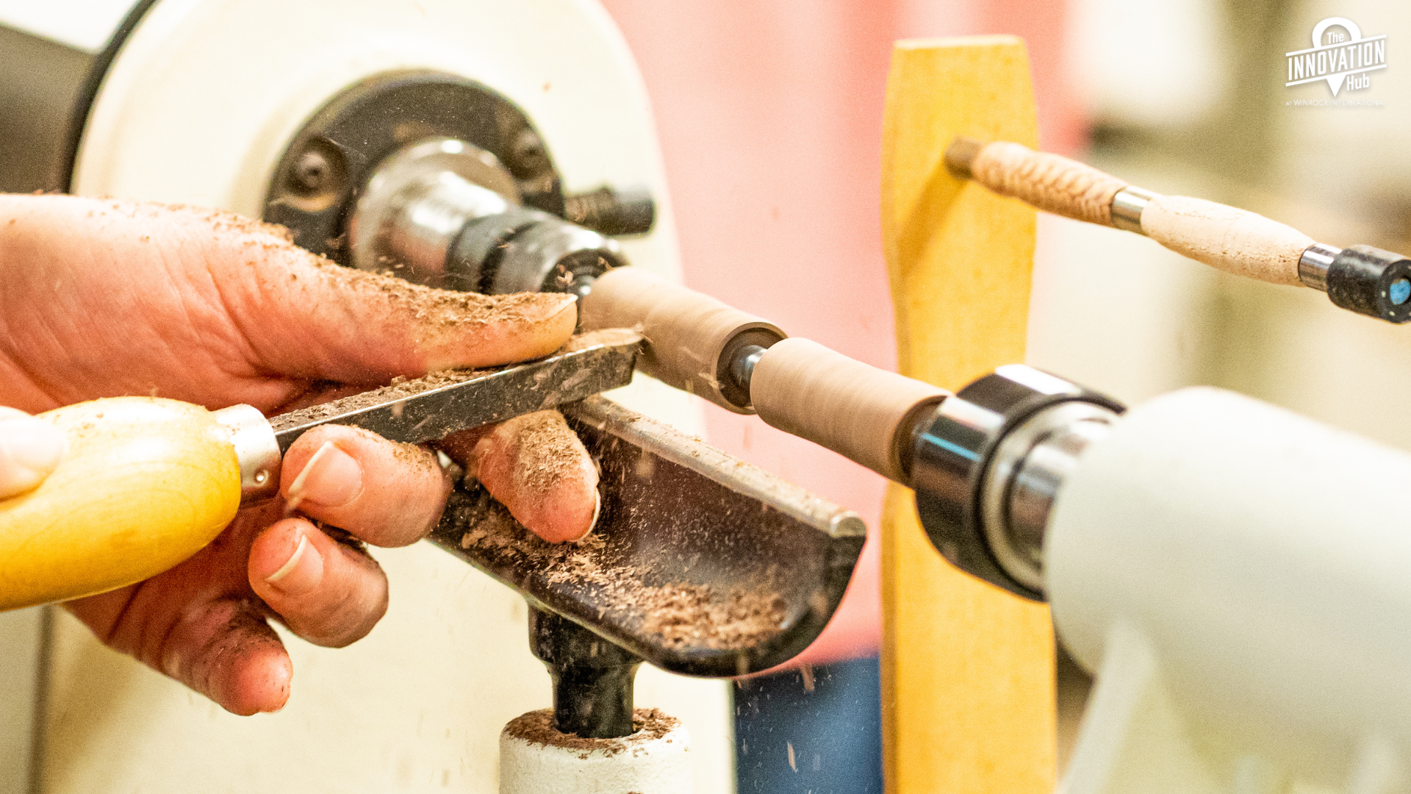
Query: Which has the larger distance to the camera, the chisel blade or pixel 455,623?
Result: Pixel 455,623
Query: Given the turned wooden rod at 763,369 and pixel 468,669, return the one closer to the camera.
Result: The turned wooden rod at 763,369
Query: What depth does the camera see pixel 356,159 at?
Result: ~41.0 cm
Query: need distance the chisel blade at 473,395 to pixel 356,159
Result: ~10.1 cm
